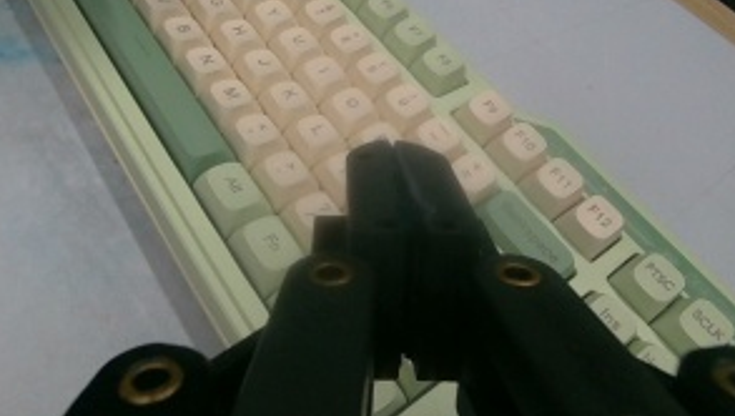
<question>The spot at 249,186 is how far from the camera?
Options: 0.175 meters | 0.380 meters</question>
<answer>0.175 meters</answer>
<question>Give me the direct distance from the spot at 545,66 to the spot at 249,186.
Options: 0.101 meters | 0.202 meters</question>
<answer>0.202 meters</answer>
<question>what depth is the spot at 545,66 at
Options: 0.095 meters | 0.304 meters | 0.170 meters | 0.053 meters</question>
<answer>0.304 meters</answer>
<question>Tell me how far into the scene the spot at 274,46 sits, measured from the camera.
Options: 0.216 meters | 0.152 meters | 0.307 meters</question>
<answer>0.216 meters</answer>
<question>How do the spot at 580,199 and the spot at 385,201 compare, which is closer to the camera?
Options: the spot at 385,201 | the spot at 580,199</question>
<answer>the spot at 385,201</answer>
